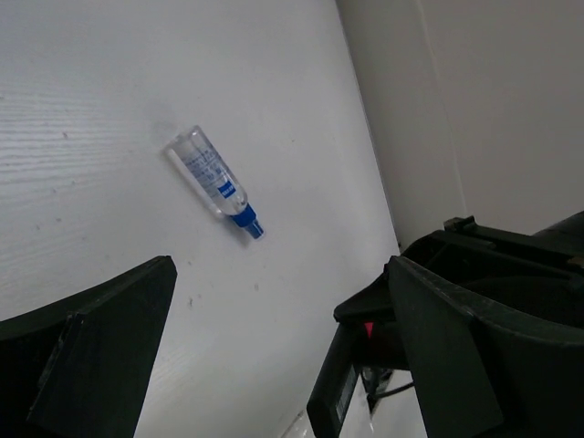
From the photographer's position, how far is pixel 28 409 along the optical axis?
69 millimetres

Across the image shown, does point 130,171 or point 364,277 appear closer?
point 130,171

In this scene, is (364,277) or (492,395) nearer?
(492,395)

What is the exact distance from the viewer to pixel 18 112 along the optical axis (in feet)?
0.756

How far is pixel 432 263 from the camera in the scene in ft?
0.695

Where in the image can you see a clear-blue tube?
[212, 181]

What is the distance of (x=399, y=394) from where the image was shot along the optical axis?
2.158 feet

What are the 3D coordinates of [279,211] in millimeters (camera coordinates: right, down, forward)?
(-19, -16, 447)

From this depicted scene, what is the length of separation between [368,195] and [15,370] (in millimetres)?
666

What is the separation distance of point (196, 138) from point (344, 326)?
0.210m

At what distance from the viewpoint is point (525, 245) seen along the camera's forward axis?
0.179 m

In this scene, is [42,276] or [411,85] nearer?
[42,276]

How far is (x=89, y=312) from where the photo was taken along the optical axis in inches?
3.47

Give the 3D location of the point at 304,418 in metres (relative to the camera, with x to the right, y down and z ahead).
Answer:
(0.011, 0.229, 0.418)

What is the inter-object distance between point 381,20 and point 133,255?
73.8 centimetres

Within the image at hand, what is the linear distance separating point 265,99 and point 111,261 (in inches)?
11.49

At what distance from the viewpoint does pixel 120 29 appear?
0.303m

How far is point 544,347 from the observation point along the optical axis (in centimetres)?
5.8
